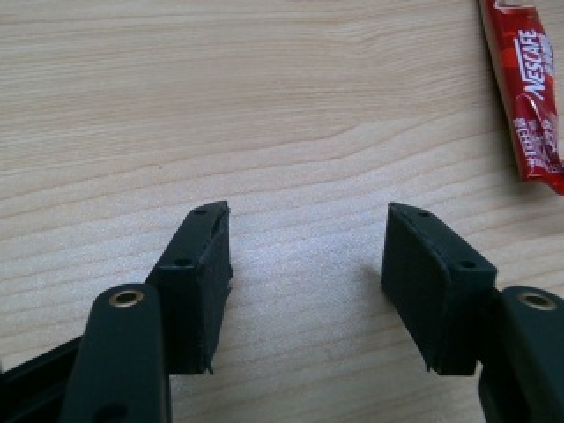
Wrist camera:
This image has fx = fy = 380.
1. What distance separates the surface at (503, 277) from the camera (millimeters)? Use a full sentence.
The surface at (503, 277) has a depth from the camera of 114 millimeters.
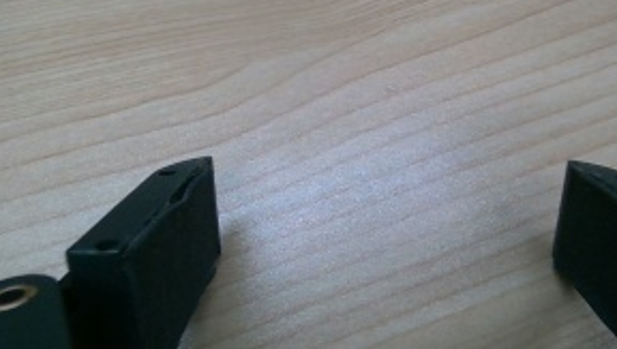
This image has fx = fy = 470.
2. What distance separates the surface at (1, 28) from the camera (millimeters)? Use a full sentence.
The surface at (1, 28) has a depth from the camera of 142 millimeters.
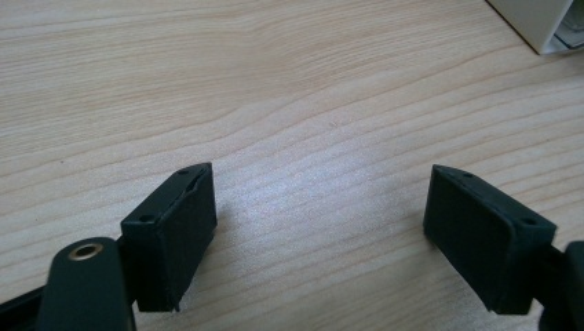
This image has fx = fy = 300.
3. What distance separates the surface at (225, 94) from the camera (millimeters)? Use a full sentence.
The surface at (225, 94) has a depth from the camera of 134 millimeters.
